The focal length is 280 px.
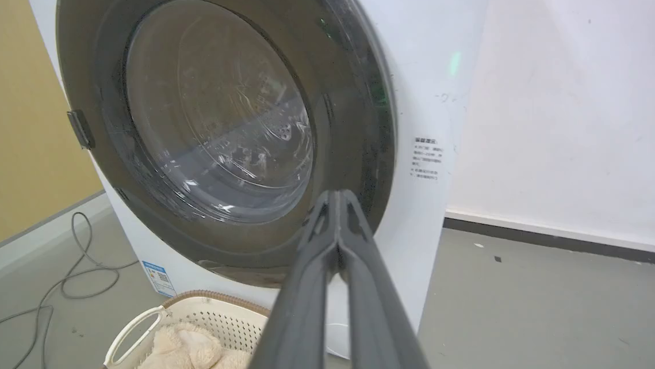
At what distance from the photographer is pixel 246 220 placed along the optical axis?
1.430ft

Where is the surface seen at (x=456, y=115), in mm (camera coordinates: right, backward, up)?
(123, -264, 66)

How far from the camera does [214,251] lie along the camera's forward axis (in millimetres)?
451

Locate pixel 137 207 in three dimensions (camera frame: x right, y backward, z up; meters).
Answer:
(-0.318, -0.469, -0.039)

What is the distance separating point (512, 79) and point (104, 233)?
52.13 inches

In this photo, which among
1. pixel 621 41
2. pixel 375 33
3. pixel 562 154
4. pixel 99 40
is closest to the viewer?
pixel 375 33

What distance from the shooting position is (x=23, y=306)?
70.1 centimetres

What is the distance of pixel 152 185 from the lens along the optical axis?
454 millimetres

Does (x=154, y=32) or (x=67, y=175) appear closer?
(x=154, y=32)

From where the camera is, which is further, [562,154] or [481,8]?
[562,154]

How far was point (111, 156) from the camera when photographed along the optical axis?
17.18 inches

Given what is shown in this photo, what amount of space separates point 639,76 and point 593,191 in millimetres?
291

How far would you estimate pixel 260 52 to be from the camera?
1.079 feet

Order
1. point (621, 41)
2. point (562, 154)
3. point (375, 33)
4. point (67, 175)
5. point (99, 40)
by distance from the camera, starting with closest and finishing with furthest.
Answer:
point (375, 33) < point (99, 40) < point (621, 41) < point (562, 154) < point (67, 175)

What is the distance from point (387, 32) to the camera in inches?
9.93

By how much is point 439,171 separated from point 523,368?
1.761 ft

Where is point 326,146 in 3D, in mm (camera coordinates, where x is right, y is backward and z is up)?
(0, -291, 39)

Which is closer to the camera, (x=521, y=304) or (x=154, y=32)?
(x=154, y=32)

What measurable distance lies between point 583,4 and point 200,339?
99.9 centimetres

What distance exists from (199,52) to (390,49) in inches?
10.07

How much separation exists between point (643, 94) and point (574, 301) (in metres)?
0.510

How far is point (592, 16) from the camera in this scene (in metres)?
0.541

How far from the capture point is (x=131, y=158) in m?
0.441
